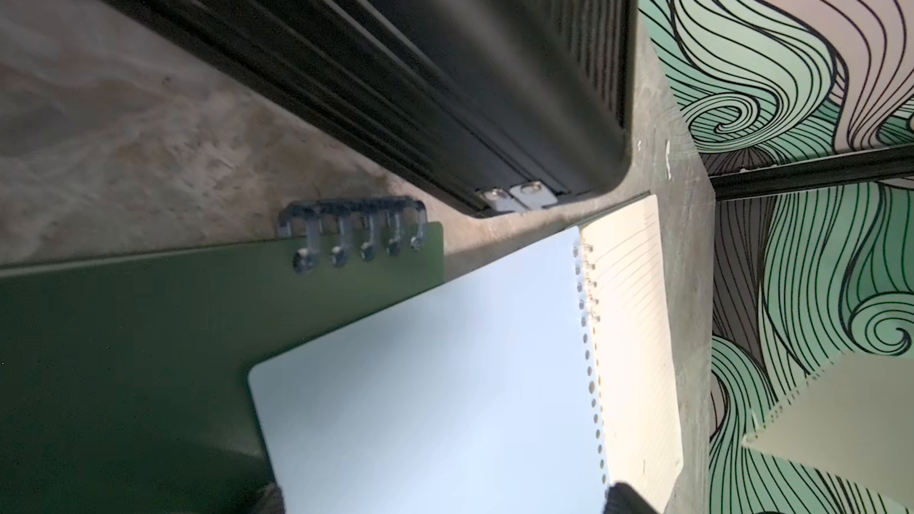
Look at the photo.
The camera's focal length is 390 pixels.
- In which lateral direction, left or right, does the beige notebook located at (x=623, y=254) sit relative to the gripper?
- Right
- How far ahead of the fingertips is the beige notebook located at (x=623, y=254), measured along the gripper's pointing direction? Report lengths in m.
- About 0.190 meters
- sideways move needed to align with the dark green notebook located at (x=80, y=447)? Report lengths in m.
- Left by 0.064 meters
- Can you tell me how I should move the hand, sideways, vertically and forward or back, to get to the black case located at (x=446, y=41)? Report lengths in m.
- Right by 0.001 meters, then up by 0.092 meters, then forward by 0.018 meters
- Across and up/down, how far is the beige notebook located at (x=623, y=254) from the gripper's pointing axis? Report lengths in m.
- Right by 0.129 meters, then down by 0.024 meters
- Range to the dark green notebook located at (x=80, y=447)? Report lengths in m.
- About 0.069 meters
